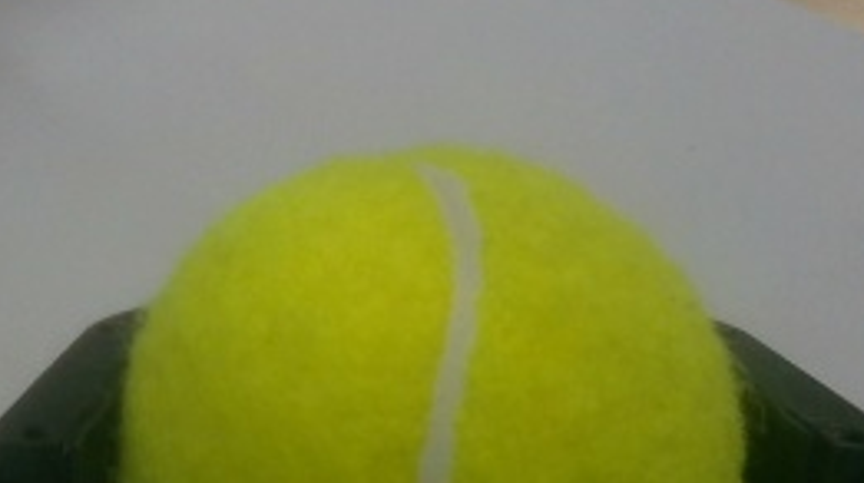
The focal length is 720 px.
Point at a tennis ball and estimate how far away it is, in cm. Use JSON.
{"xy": [435, 454], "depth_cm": 5.7}
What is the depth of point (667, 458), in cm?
6.3
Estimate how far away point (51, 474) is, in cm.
6.7
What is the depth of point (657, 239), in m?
0.236
